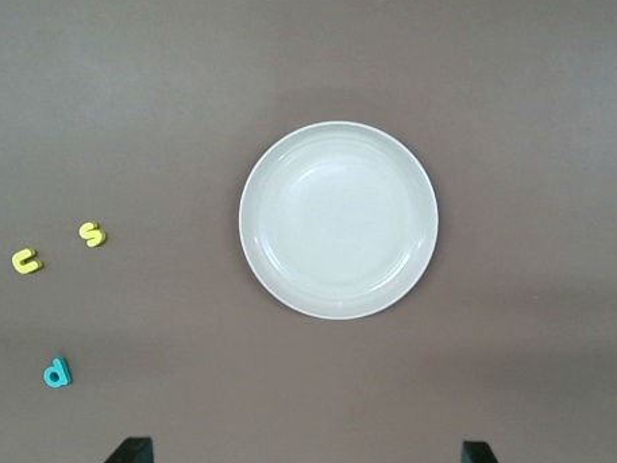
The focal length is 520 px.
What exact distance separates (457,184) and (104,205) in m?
0.367

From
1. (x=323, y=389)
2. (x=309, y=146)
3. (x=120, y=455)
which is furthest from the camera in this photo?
(x=323, y=389)

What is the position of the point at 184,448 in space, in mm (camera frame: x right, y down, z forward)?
(-142, 249, 593)

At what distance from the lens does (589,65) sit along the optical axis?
0.506 meters

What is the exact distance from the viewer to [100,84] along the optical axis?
1.802 ft

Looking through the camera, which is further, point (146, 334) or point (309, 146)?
point (146, 334)

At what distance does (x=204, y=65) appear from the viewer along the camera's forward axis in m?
0.538

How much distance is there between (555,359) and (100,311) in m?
0.499

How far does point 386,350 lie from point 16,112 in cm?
45.6

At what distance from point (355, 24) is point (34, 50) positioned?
32.2cm

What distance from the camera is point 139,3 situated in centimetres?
53.7

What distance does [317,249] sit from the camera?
0.546 m

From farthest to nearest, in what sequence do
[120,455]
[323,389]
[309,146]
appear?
[323,389]
[309,146]
[120,455]

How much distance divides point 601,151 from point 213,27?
1.339 feet

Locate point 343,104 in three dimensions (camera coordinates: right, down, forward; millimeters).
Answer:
(36, -127, 531)

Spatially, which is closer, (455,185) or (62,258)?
(455,185)

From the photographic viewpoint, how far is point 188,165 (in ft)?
1.810

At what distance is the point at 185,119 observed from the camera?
0.546 metres

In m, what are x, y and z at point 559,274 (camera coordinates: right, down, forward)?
(0.265, 0.045, 0.532)

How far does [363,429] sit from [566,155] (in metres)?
0.365

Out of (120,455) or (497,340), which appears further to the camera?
(497,340)

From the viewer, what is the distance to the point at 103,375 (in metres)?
0.590

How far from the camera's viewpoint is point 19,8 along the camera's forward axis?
54.7 centimetres
